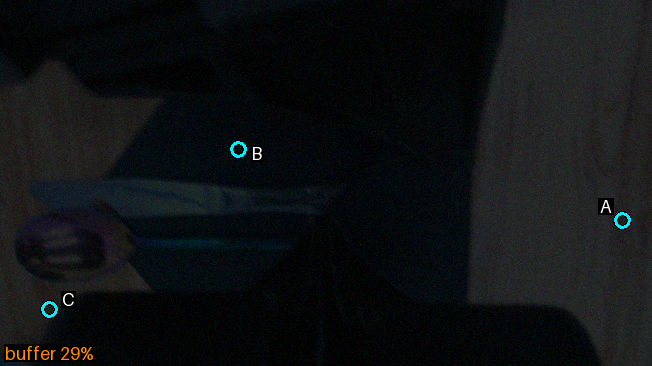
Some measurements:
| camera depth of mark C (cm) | 21.8 |
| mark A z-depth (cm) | 14.6 |
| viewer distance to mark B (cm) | 17.3 |
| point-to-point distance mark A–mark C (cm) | 29.9 |
